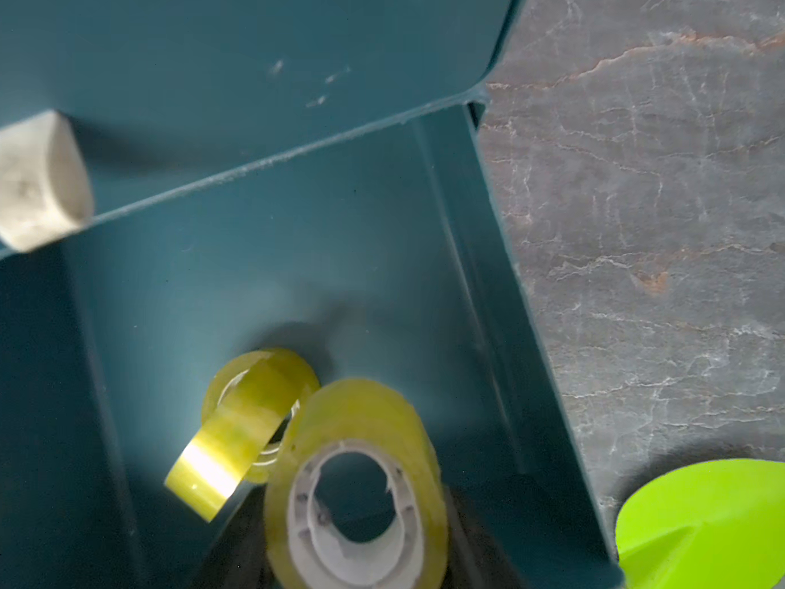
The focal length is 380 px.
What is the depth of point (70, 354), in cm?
16.5
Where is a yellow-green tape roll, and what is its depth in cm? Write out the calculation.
Location: (361, 587)
Opposite edges: (264, 517), (443, 499)
Size in pixels = sqrt((443 - 264)^2 + (517 - 499)^2) = 180 px
True size: about 3.6 cm
Distance from the camera = focal length * true size / size in pixels = 380 * 3.6 / 180 = 7.6 cm
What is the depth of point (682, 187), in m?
0.23
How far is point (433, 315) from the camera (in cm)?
16.3
